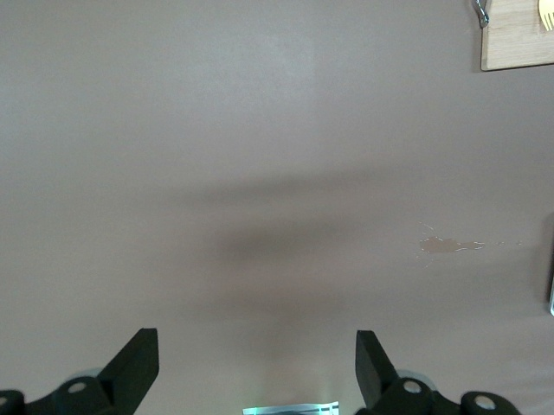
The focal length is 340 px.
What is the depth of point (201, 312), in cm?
61.2
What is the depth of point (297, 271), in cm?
59.1
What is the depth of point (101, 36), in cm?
47.7
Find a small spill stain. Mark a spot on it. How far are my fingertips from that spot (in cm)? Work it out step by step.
Where the fingertips would meet: at (258, 337), depth ≈ 16.4 cm
Small spill stain: at (434, 245), depth ≈ 58.0 cm
Forward = object depth - fingertip depth = 58.0 - 16.4 = 41.6 cm
Right of the fingertips ≈ 27.8 cm
Down from the fingertips ≈ -0.2 cm
Straight-line distance = sqrt(forward^2 + right^2 + down^2) = sqrt(41.6^2 + 27.8^2 + (-0.2)^2) = 50.0 cm
